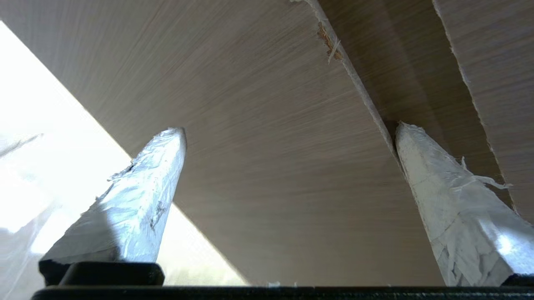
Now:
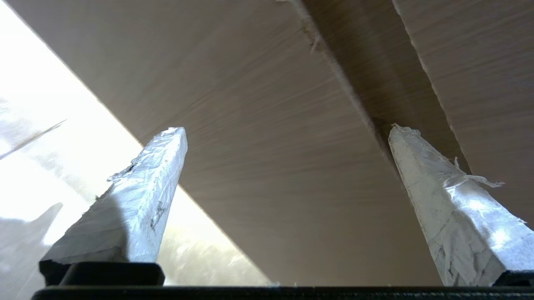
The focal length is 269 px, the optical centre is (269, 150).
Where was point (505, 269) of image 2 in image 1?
on the gripper
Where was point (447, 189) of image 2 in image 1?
on the gripper
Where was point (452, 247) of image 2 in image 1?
on the gripper
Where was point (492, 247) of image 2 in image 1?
on the gripper
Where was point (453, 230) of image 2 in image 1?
on the gripper
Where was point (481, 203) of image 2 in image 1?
on the gripper
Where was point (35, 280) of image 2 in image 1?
hidden
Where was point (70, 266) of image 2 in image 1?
on the gripper
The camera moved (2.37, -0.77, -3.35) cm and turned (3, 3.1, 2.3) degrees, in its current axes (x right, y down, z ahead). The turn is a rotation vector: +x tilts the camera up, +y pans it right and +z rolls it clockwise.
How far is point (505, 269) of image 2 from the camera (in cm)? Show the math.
Same point in image 1: it moves with the camera, so can't triangulate
Depth by eye ≈ 6.1 cm
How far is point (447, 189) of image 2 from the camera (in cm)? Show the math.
Same point in image 1: it moves with the camera, so can't triangulate
Depth by eye ≈ 8.1 cm
